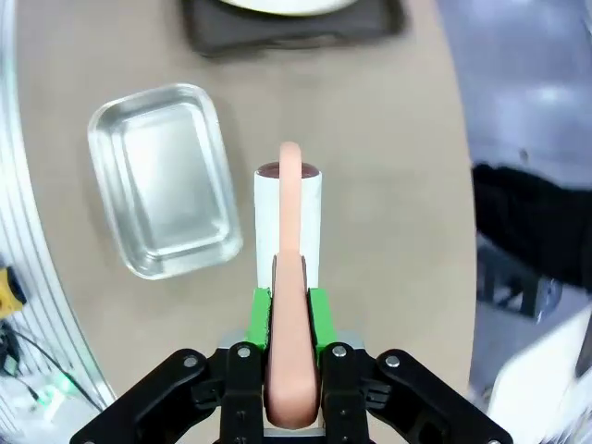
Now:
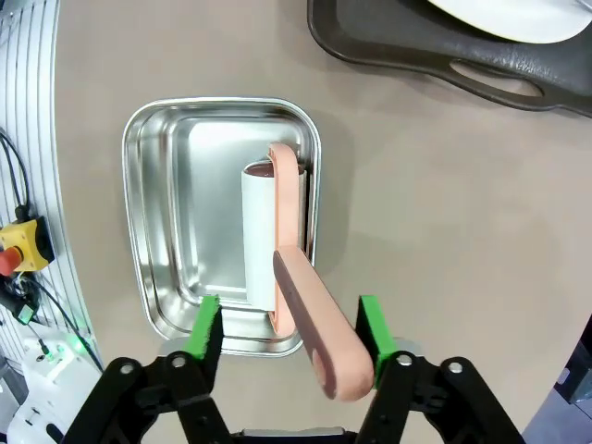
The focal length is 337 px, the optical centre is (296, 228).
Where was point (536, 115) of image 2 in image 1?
[346, 53]
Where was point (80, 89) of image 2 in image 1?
[42, 122]
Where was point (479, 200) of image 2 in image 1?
[324, 117]
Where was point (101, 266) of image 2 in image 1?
[76, 254]
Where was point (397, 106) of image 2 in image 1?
[250, 76]
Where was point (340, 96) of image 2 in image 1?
[214, 80]
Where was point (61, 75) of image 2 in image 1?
[25, 116]
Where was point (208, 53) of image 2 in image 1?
[128, 76]
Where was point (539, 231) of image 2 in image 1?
[380, 126]
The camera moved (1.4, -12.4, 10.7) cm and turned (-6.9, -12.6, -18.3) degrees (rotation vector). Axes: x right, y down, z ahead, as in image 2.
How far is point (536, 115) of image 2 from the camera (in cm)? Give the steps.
Same point in image 1: (346, 53)
Lens distortion: too large to triangulate
Depth by eye ≈ 21.6 cm
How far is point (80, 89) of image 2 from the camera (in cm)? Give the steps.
Same point in image 1: (42, 122)
Lens distortion: too large to triangulate
Depth by eye ≈ 23.4 cm
